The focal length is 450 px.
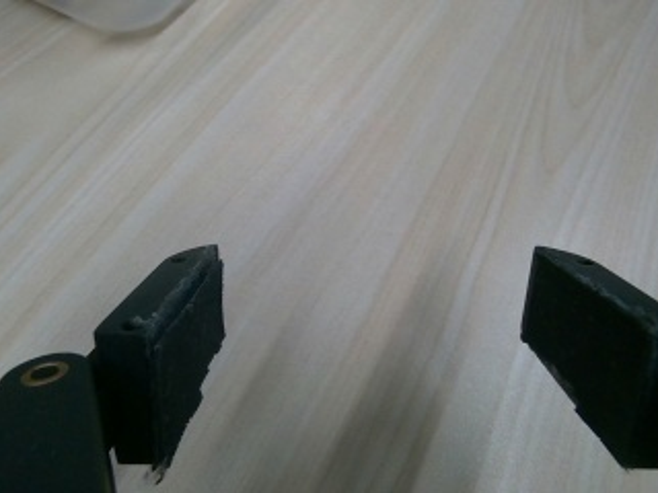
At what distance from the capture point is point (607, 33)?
8.17 inches

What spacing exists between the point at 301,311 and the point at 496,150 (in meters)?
0.098

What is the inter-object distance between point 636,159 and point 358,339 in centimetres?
13.5

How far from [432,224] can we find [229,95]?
91 millimetres

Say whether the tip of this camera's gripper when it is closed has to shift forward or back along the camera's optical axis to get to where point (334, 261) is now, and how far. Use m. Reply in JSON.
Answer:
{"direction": "forward", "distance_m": 0.030}

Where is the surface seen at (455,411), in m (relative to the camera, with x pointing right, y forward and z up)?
(0.036, 0.125, -0.047)

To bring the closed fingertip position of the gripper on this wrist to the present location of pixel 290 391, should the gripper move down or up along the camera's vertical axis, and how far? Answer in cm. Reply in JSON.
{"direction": "down", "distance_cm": 3.3}

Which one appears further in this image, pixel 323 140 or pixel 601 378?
pixel 323 140

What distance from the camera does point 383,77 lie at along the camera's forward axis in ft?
0.598

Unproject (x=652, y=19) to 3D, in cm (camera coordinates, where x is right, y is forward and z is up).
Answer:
(15.9, 21.5, 11.2)

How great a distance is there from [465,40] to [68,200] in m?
0.173

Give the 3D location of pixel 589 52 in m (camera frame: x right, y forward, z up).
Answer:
(0.119, 0.200, 0.089)

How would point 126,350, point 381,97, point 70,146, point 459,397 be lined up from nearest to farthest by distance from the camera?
point 126,350 → point 459,397 → point 70,146 → point 381,97

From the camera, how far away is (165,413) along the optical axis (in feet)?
0.222

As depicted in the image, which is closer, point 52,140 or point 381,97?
point 52,140

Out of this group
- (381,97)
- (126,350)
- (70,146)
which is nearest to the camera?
(126,350)

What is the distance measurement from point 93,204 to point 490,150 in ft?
0.467

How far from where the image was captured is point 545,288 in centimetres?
8.9

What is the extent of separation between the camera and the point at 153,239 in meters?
0.142

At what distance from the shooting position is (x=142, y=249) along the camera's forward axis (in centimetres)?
14.1

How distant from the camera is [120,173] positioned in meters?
0.152

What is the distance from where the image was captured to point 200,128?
164 mm

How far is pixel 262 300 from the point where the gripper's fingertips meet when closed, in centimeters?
4.0

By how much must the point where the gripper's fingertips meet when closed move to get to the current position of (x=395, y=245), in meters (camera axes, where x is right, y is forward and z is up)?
(0.011, 0.035, 0.008)

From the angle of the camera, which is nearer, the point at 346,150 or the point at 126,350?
the point at 126,350

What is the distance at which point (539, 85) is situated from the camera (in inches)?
7.40
